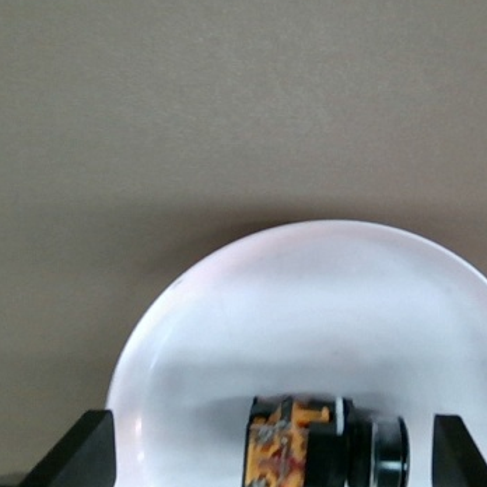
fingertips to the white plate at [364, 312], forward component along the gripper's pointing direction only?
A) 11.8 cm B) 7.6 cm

B

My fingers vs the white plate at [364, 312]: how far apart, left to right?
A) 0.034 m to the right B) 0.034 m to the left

A

